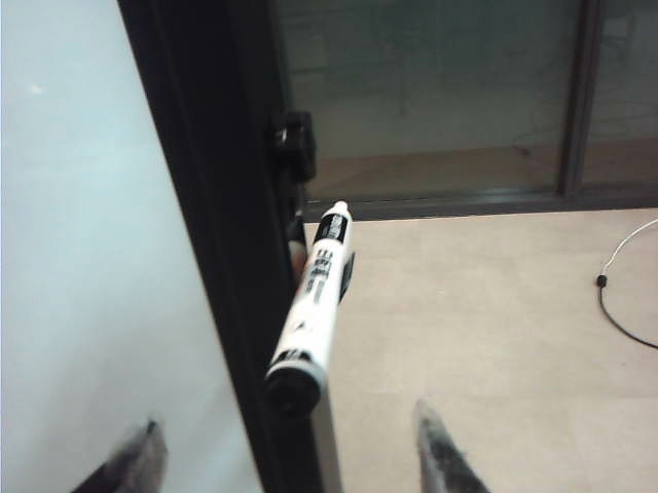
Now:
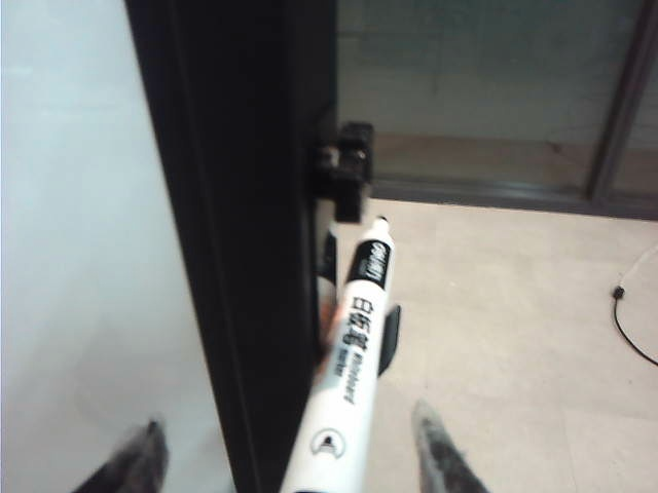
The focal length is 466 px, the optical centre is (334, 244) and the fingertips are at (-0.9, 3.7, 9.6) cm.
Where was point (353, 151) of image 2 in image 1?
[297, 129]
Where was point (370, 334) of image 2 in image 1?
[330, 271]
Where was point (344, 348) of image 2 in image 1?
[312, 279]
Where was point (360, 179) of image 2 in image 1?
[302, 147]
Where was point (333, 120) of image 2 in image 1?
[281, 110]
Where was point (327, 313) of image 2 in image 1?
[299, 263]
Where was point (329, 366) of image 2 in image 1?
[301, 290]
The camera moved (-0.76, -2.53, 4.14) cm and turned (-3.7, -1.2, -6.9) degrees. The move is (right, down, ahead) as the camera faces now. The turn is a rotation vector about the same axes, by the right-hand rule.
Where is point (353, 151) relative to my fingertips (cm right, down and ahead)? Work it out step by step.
Match in image 1: (297, 129)
Lens distortion: small
Without the rotation = (297, 129) rotated by (3.7, 1.2, 6.9) degrees = (322, 94)
Disparity in y = 94 − 151 = -57 px
Pixels from centre = 94 − 244 = -150 px
Depth = (focal length × move down − pixels from centre × move ahead) ÷ disparity = (466 × (-2.53) − (-150) × 4.14) ÷ (-57) = (-1178.98 − (-621)) ÷ (-57) = -557.98 ÷ (-57) = 9.8 cm
Right of the camera = (x − centre x) × depth ÷ focal length = (353 − 334) × 9.8 ÷ 466 = 0.4 cm
Down from the camera = (y − centre y) × depth ÷ focal length = (151 − 244) × 9.8 ÷ 466 = -2.0 cm
From the fingertips = (right, down, depth) − fingertips = (0.4, -2.0, 9.8) − (-0.9, 3.7, 9.6) = (1.3, -5.7, 0.2) cm
Is that point where the fingertips would close? no
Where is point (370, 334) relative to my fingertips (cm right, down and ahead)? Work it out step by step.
Match in image 1: (330, 271)
Lens distortion: small
Without the rotation = (330, 271) rotated by (3.7, 1.2, 6.9) degrees = (338, 241)
Disparity in y = 241 − 334 = -93 px
Pixels from centre = 241 − 244 = -3 px
Depth = (focal length × move down − pixels from centre × move ahead) ÷ disparity = (466 × (-2.53) − (-3) × 4.14) ÷ (-93) = (-1178.98 − (-12.42)) ÷ (-93) = -1166.56 ÷ (-93) = 12.5 cm
Right of the camera = (x − centre x) × depth ÷ focal length = (370 − 334) × 12.5 ÷ 466 = 1.0 cm
Down from the camera = (y − centre y) × depth ÷ focal length = (334 − 244) × 12.5 ÷ 466 = 2.4 cm
From the fingertips = (right, down, depth) − fingertips = (1.0, 2.4, 12.5) − (-0.9, 3.7, 9.6) = (1.9, -1.3, 2.9) cm
Is that point where the fingertips would close? no
